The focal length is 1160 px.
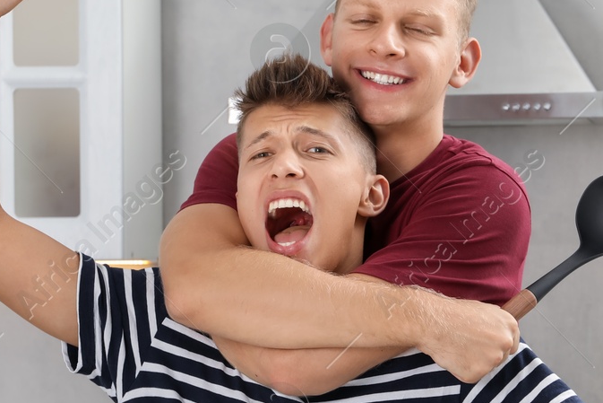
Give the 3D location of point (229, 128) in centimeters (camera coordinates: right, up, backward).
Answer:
(-15, 15, -249)

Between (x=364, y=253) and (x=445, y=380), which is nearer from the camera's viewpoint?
(x=445, y=380)

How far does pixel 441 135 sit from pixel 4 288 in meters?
0.42

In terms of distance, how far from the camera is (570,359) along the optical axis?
2276mm

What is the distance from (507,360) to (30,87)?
158 cm

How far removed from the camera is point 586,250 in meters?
1.61

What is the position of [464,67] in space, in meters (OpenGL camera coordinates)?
(0.16, 0.13, -1.13)

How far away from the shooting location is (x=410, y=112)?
104cm

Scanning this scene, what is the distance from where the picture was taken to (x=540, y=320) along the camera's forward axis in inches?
90.4

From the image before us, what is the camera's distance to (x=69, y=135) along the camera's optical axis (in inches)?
88.6

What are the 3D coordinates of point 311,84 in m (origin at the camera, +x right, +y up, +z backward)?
(0.01, 0.10, -1.01)

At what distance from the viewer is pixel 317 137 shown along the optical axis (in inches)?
38.4

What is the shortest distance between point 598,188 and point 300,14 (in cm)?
95

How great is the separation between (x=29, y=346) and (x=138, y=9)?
744mm

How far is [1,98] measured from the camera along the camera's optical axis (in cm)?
227

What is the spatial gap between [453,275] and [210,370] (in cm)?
21

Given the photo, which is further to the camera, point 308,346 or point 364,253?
point 364,253

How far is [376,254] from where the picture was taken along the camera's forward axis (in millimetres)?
952

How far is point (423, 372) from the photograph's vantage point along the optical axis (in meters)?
0.90

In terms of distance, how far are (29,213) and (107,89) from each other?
28cm
